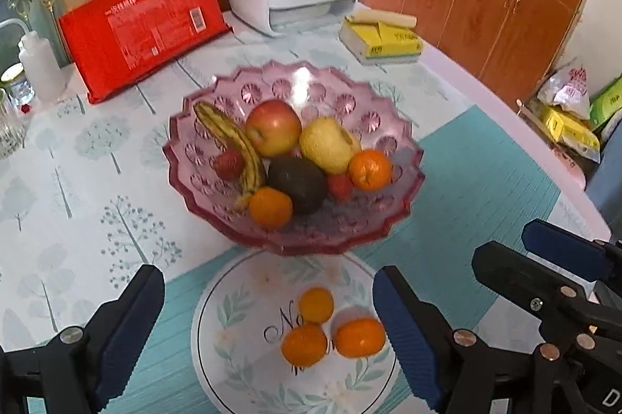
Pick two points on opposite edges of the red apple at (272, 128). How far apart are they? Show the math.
True size: about 6.1 cm
Opposite edges: (251, 142), (296, 114)
Apparent size = sqrt((296 - 251)^2 + (142 - 114)^2) = 53 px
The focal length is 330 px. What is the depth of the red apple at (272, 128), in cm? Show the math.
Distance from the camera = focal length * true size / apparent size = 330 * 6.1 / 53 = 38.0 cm
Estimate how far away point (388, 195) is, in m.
0.320
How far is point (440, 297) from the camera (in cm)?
30.0
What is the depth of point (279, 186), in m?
0.324
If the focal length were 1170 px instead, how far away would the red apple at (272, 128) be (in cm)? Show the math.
Distance from the camera = focal length * true size / apparent size = 1170 * 6.1 / 53 = 134.7 cm
